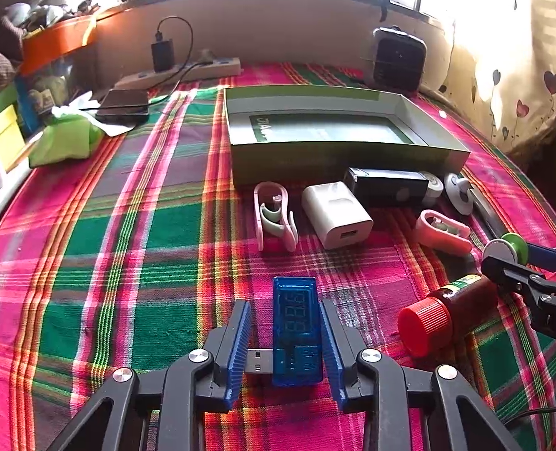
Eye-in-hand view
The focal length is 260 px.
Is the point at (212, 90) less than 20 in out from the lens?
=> Yep
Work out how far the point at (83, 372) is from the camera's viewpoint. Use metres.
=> Estimated at 0.090 m.
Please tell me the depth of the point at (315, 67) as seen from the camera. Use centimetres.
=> About 50.7 cm.
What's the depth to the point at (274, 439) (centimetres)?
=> Close to 8.2 cm.
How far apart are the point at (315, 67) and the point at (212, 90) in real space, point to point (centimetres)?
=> I get 28.8 cm.
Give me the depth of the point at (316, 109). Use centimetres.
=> About 29.8 cm.
